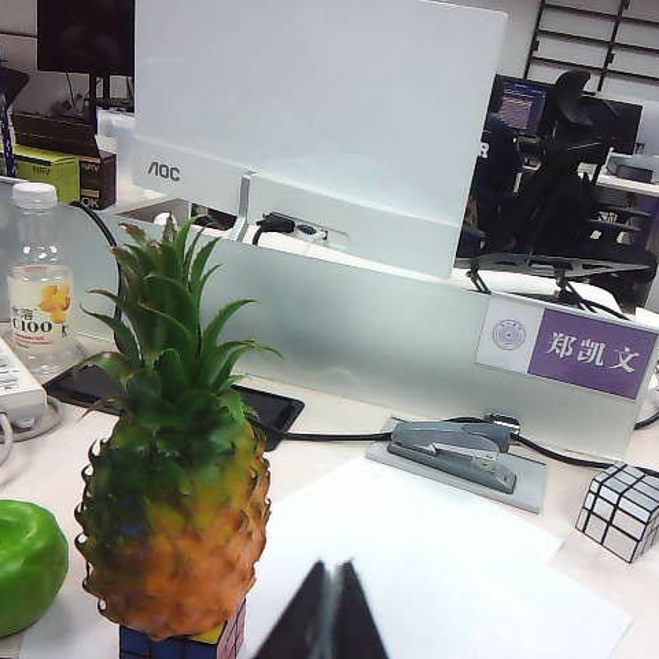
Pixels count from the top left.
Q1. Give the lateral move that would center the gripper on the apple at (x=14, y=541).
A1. left: 22.5cm

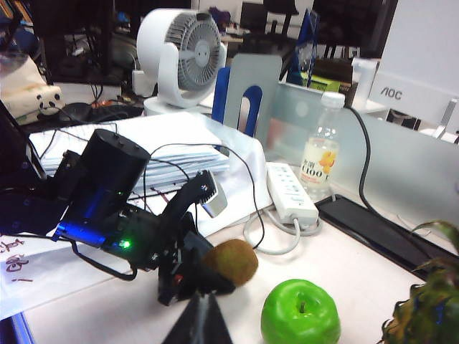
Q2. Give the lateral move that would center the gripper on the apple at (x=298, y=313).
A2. right: 6.8cm

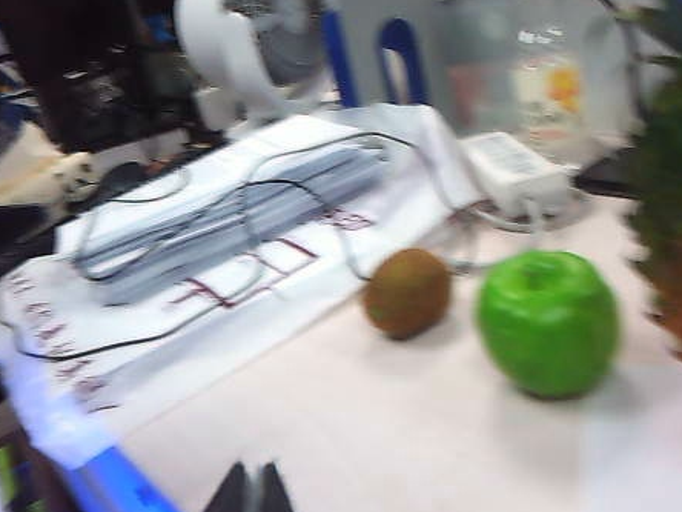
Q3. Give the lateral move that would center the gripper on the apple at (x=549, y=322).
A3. right: 12.5cm

